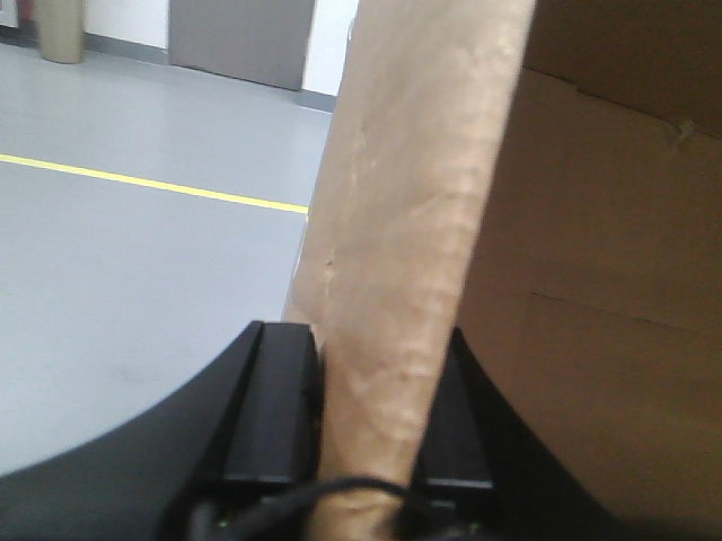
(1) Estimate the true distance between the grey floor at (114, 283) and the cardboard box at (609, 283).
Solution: 1.464m
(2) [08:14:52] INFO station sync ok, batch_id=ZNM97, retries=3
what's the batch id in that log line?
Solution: the batch id is ZNM97.
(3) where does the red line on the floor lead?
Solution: the line on the floor is actually yellow, and it runs across the floor until it goes out of sight behind the brown flap.
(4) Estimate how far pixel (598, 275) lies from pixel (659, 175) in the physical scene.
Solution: 0.074m
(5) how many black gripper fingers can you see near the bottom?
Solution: there are two black gripper fingers.
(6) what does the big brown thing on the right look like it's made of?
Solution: cardboard
